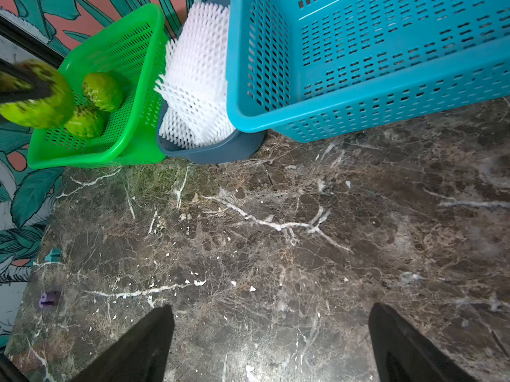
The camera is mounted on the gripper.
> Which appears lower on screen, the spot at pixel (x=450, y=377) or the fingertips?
In the camera image, the spot at pixel (x=450, y=377) appears lower than the fingertips.
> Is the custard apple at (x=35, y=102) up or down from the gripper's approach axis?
Shift up.
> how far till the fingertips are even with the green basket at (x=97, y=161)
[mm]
Close to 240 millimetres.
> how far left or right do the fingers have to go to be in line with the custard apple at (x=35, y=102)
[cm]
29.0 centimetres left or so.
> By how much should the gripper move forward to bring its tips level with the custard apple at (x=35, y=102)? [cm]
About 22.2 centimetres along the axis.
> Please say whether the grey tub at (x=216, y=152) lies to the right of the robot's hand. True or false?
False
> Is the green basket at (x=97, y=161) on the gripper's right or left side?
Hmm, left.
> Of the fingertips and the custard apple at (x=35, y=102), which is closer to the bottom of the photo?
The fingertips are nearer the bottom of the photo than the custard apple at (x=35, y=102).
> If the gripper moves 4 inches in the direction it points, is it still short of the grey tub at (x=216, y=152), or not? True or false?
True
